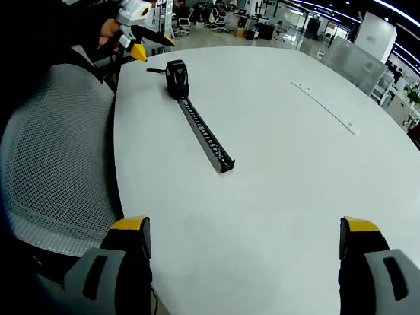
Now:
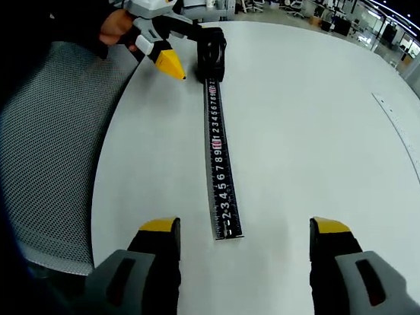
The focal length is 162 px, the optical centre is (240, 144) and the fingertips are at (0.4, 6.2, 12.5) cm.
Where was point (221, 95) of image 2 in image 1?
[192, 105]
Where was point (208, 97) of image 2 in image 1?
[185, 107]
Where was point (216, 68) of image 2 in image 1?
[183, 88]
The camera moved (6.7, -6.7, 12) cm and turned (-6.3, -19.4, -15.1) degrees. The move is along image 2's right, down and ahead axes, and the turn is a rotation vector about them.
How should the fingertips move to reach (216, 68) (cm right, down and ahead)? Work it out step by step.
In image 1: (183, 88)
Lens distortion: too large to triangulate
Estimated depth: about 23.5 cm
Right of the camera: about -3.8 cm
Down from the camera: about -12.0 cm
From the fingertips = (right, down, depth) - fingertips = (-3.8, -12.0, 23.5) - (0.4, 6.2, 12.5) = (-4.2, -18.2, 11.0) cm
Between the fingers? no
